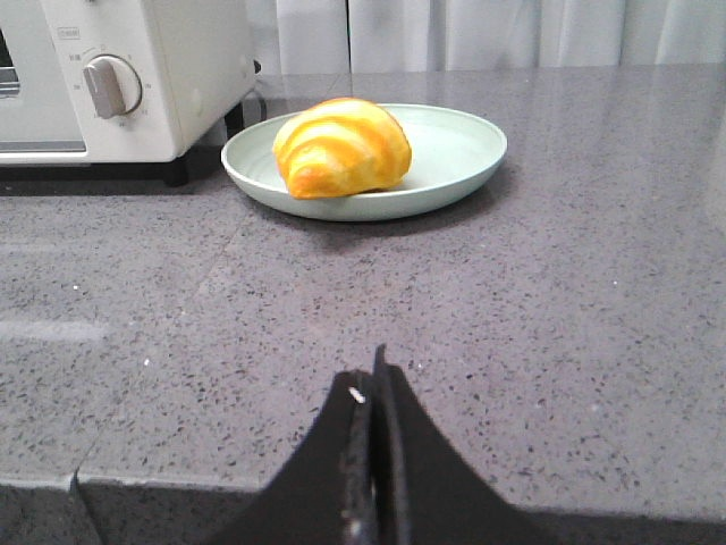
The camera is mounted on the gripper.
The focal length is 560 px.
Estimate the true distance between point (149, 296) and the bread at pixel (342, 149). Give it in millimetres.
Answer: 125 millimetres
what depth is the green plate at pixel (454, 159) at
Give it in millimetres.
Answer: 408 millimetres
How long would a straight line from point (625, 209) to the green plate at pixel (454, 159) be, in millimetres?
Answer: 121 millimetres
